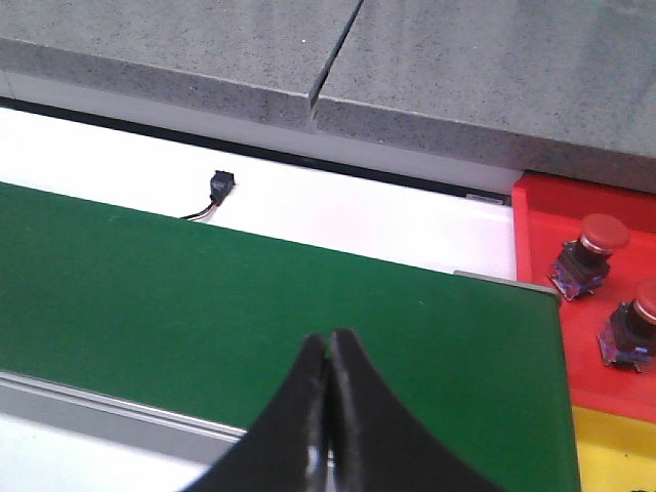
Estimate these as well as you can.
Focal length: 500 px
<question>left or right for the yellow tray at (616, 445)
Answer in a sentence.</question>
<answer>The answer is right.</answer>
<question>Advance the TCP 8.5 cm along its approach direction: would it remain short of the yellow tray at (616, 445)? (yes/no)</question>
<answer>Yes.</answer>
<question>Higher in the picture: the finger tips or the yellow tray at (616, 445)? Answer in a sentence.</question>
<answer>In the picture, the finger tips appear higher than the yellow tray at (616, 445).</answer>
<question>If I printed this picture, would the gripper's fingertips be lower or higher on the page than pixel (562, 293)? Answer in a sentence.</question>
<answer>The gripper's fingertips are lower in the picture.</answer>
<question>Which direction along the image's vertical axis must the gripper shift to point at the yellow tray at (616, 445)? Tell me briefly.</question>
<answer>Down, in the camera frame.</answer>
